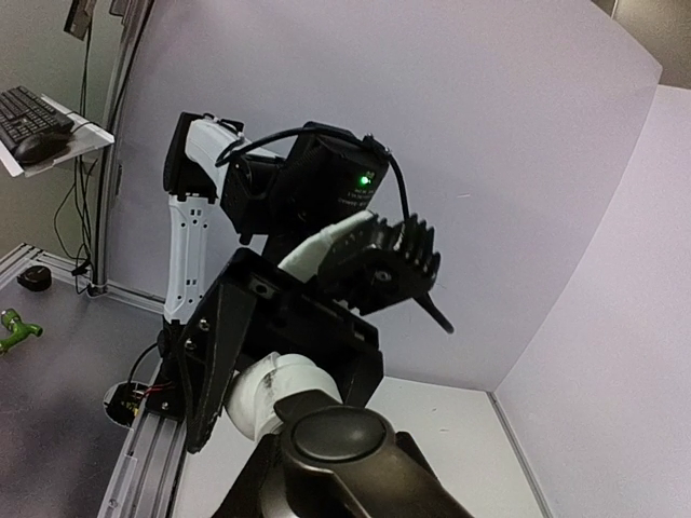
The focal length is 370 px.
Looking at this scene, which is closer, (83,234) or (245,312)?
(245,312)

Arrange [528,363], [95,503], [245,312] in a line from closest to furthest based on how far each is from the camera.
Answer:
[245,312], [95,503], [528,363]

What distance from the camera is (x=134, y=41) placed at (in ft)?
1.653

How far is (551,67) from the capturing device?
0.586 metres

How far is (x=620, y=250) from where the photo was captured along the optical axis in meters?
0.670

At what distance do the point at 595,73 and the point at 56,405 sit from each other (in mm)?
1186

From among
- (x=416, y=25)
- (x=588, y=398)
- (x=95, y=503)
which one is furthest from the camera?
(x=588, y=398)

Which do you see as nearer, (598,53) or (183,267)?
(183,267)

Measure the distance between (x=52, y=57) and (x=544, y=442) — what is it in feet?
4.968

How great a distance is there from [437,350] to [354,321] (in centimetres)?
72.0

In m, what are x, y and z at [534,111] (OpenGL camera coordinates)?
(0.391, 0.295, -0.628)

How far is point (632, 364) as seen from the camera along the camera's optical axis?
1.849ft

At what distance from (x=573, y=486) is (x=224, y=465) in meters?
0.704

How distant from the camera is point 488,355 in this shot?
0.896 m

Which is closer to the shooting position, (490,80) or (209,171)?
(209,171)

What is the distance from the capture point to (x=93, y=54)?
59.7 centimetres

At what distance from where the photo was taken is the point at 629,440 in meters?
0.501

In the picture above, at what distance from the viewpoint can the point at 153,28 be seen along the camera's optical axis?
52.3 centimetres

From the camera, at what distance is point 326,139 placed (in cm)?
23.2

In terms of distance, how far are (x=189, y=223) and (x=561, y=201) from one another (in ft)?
2.450

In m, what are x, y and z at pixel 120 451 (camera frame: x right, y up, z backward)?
(-0.324, -0.286, -0.440)

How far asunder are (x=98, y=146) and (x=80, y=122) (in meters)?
0.122

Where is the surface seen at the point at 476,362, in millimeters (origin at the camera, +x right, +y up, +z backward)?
(363, -266, -902)
